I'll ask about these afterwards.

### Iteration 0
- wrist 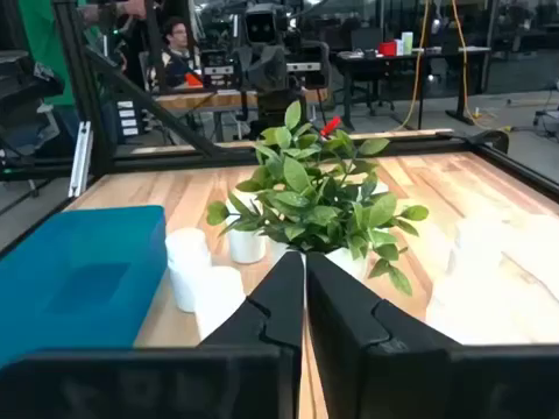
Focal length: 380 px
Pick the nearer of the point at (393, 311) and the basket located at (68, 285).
point at (393, 311)

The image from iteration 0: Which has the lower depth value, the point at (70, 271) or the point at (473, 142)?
point at (70, 271)


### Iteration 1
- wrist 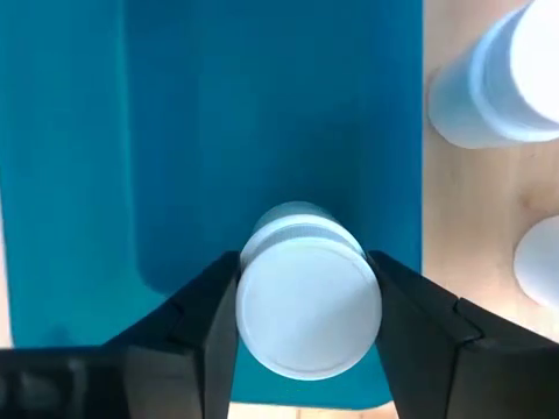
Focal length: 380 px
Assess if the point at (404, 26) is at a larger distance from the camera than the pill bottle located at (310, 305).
Yep.

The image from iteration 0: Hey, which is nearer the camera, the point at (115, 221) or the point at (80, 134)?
point at (115, 221)

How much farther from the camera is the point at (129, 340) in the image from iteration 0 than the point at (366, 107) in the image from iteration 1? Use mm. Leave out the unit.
156


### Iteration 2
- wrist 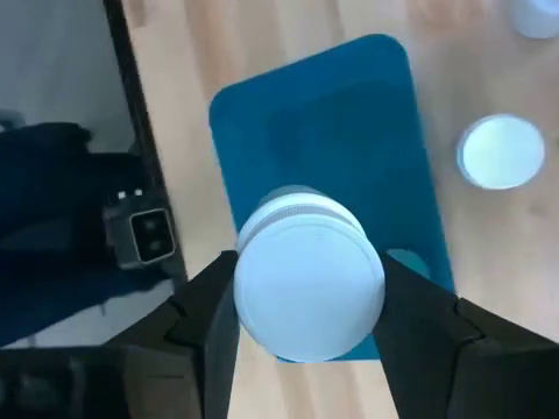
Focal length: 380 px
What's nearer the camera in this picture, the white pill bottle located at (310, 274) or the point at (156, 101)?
white pill bottle located at (310, 274)


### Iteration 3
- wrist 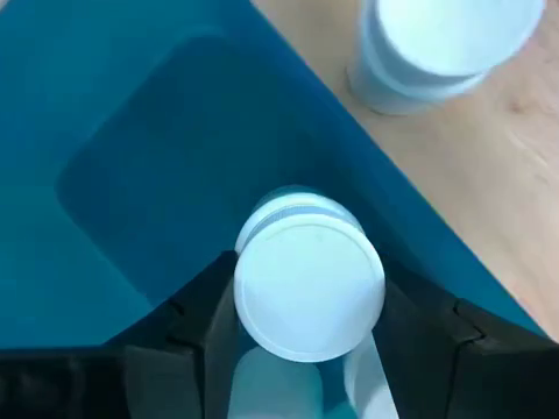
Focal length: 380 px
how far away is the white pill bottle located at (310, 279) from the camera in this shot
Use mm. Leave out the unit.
88

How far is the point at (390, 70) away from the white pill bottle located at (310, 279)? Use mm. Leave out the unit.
55


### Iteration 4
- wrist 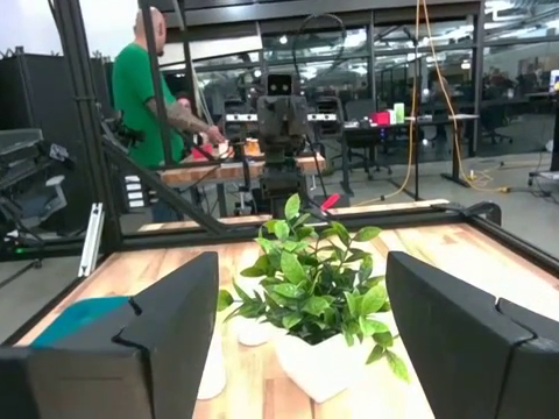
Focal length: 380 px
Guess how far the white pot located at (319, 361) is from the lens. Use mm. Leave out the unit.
317

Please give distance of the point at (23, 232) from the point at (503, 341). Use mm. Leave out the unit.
929

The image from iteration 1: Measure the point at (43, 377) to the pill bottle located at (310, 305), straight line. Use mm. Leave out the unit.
62


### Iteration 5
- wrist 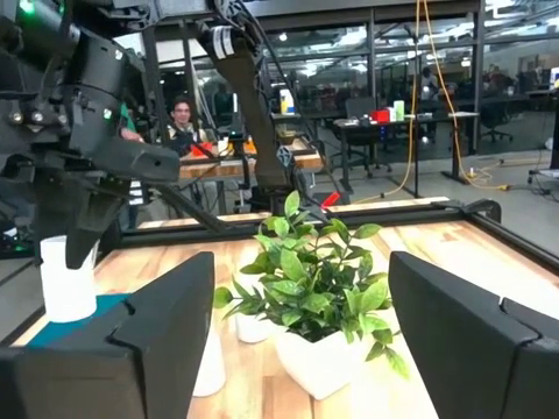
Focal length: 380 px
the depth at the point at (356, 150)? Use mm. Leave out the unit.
4429

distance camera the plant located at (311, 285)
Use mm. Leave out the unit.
305

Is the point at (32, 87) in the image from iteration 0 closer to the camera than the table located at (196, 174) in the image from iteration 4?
Yep.

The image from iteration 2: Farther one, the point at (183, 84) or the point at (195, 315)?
point at (183, 84)

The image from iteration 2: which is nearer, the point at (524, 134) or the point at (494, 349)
point at (494, 349)

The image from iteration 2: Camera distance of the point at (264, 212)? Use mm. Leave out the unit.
99

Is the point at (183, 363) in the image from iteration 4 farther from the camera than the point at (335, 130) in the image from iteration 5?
Nope.

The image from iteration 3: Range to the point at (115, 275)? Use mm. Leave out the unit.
174

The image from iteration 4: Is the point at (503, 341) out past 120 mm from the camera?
Nope.

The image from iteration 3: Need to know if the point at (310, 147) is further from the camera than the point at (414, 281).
Yep.

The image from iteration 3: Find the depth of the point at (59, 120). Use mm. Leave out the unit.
151

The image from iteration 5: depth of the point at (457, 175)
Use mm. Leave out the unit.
4288

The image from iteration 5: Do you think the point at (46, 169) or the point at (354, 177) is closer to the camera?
point at (46, 169)

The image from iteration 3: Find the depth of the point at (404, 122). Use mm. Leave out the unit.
153

